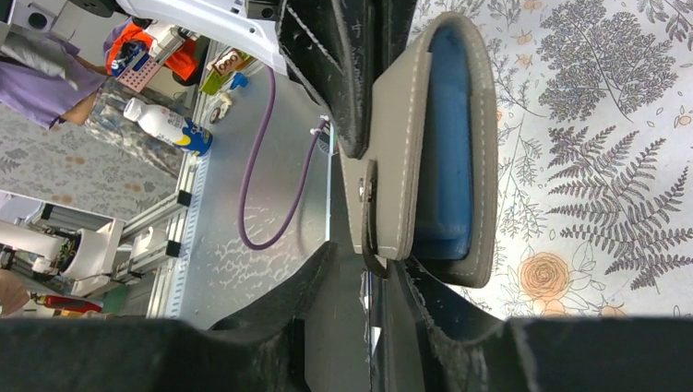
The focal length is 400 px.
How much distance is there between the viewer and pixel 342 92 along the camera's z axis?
7.06 inches

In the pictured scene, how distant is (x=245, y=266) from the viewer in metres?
0.600

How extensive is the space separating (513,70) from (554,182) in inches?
5.48

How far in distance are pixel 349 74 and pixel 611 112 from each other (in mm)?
277

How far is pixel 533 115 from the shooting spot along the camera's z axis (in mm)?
376

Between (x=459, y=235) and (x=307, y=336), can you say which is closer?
(x=307, y=336)

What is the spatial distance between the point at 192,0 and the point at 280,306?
426 mm

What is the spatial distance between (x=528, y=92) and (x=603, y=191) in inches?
5.09

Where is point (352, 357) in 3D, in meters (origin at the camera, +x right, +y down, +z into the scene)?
(0.006, 0.167, 0.410)

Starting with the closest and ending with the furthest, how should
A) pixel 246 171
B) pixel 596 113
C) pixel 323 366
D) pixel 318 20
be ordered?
pixel 323 366
pixel 318 20
pixel 596 113
pixel 246 171

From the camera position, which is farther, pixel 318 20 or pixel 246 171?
pixel 246 171

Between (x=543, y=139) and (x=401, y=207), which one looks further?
(x=543, y=139)

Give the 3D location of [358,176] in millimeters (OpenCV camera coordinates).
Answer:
(6, -9, 183)

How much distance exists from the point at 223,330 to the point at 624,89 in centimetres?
38.4

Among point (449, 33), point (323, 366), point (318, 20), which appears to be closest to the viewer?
point (323, 366)

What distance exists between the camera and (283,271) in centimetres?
53.6

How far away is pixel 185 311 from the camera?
666mm

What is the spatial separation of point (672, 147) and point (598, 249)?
0.312 feet

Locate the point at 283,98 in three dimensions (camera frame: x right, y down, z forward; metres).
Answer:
(-0.110, -0.173, 0.711)

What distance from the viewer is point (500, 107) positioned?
0.405 m

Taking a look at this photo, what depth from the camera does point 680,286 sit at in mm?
257

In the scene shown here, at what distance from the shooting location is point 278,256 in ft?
1.824

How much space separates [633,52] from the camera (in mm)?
335
